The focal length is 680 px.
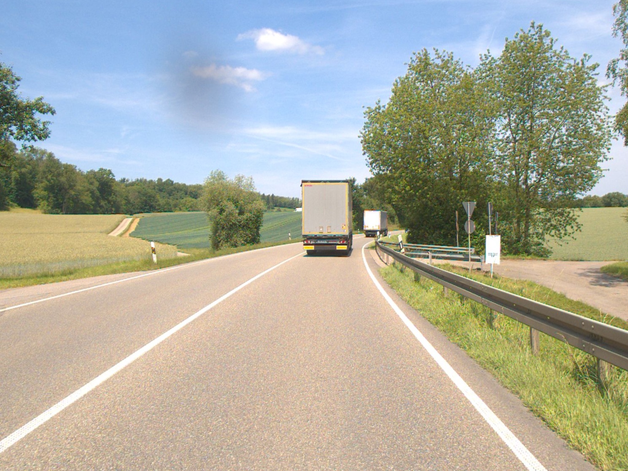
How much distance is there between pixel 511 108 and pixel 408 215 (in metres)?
10.4

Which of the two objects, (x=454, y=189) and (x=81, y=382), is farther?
(x=454, y=189)

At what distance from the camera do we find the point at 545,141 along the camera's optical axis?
44276 mm

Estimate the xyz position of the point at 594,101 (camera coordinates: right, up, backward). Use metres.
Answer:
(18.80, 8.56, -45.36)

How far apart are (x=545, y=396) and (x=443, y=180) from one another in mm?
41192

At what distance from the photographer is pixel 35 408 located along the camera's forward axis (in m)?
5.86

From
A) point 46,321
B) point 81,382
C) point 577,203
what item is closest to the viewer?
point 81,382

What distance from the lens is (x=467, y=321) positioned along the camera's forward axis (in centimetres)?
1054

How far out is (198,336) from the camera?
9.75 metres

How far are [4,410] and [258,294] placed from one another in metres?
10.4

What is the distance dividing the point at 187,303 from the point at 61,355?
19.1ft

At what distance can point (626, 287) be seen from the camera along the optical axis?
28.4 m

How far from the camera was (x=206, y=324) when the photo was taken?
1090 centimetres

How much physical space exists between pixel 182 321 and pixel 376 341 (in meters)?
3.60

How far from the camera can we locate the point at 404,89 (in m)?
47.8

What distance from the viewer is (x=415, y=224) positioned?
49916mm

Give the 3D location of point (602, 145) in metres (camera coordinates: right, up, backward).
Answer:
(20.85, 6.22, -48.80)

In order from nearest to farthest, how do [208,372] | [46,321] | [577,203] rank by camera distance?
[208,372], [46,321], [577,203]

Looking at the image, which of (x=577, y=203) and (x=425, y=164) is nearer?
(x=425, y=164)

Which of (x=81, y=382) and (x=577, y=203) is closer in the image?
(x=81, y=382)

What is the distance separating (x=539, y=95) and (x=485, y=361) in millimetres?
41907

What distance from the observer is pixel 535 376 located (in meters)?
6.65

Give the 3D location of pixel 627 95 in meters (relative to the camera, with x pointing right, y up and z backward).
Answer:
(12.58, 5.36, -27.07)
